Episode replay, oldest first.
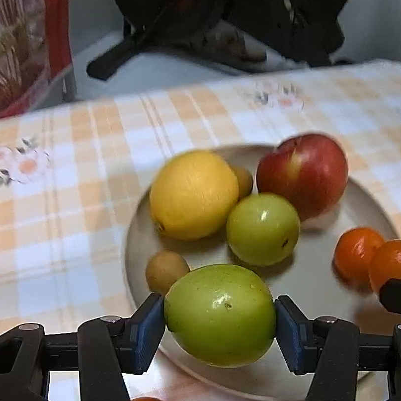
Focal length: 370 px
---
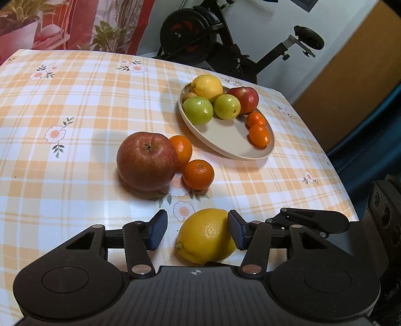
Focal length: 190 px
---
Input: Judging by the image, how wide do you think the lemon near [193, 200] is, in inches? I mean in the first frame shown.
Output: 2.1
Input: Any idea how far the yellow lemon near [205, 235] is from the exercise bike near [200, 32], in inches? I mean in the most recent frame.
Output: 52.0
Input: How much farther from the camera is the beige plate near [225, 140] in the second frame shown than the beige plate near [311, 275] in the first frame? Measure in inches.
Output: 2.1
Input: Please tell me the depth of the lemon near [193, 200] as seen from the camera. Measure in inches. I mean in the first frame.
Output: 9.1
